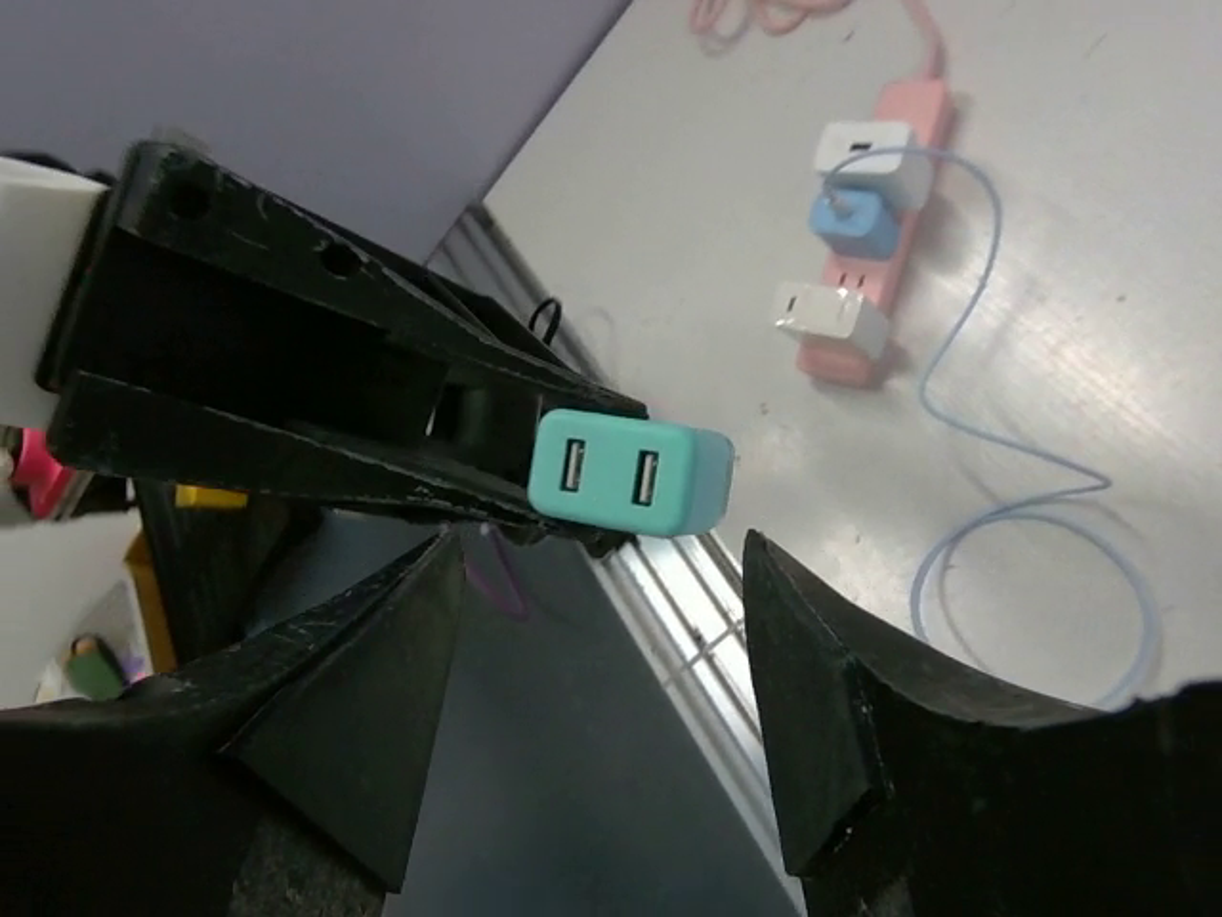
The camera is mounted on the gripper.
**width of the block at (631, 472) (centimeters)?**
2.6 cm

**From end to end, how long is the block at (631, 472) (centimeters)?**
5.1 cm

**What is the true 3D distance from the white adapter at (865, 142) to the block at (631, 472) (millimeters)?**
353 mm

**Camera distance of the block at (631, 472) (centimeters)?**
17.1 cm

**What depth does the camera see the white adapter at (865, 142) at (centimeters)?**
43.7 cm

